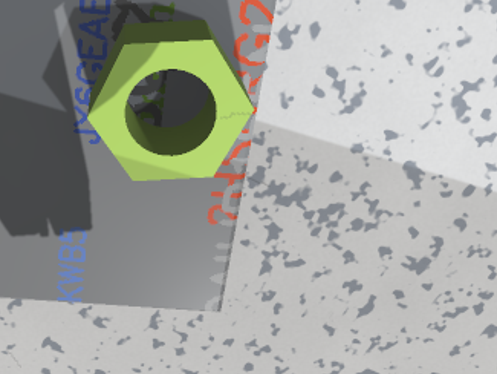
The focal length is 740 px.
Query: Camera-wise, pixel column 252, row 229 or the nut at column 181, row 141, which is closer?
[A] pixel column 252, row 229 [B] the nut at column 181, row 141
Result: B
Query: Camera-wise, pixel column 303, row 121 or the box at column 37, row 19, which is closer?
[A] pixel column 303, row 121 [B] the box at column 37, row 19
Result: B
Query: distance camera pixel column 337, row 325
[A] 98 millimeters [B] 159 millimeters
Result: B
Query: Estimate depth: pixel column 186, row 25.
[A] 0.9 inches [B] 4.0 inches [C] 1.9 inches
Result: B
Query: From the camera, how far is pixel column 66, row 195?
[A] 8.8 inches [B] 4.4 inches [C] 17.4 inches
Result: B
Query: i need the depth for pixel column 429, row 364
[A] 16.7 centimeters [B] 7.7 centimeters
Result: A
